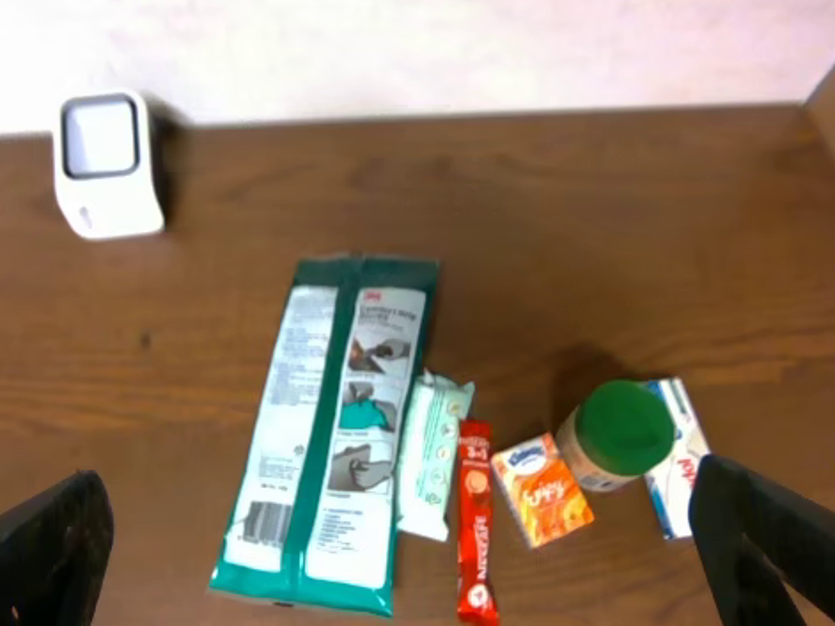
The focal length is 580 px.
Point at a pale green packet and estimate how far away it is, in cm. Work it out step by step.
Position in the image: (442, 398)
Endpoints: (416, 532), (444, 379)
Size in the image = √((444 − 416)² + (532 − 379)²) = 156 px
Real size ≈ 12.6 cm
Depth = focal length × real size / size in the image = 580 × 12.6 / 156 = 46.8 cm
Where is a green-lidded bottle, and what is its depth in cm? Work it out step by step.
Position in the image: (616, 433)
Endpoints: (565, 460), (665, 406)
Size in the image = √((665 − 565)² + (460 − 406)²) = 114 px
Real size ≈ 8.3 cm
Depth = focal length × real size / size in the image = 580 × 8.3 / 114 = 42.2 cm
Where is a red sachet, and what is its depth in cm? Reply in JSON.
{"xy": [474, 571], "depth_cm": 42.3}
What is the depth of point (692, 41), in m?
0.61
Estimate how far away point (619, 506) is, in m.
0.46
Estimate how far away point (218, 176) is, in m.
0.62
